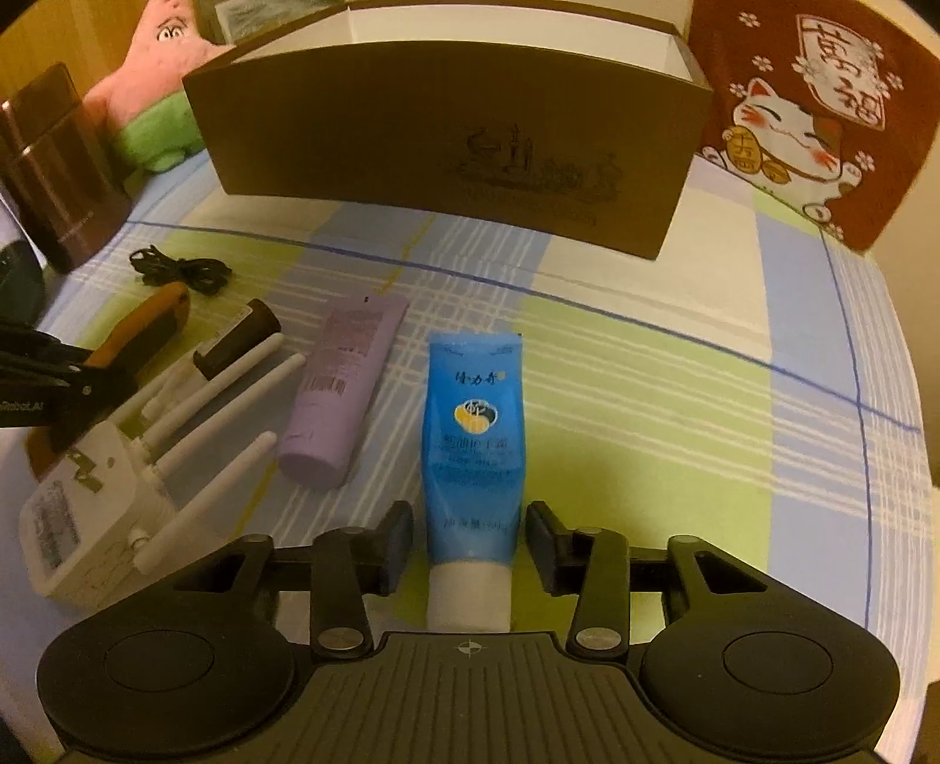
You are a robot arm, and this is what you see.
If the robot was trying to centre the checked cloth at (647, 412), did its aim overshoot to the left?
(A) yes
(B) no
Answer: A
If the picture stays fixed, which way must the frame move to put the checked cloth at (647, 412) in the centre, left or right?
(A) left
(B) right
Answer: B
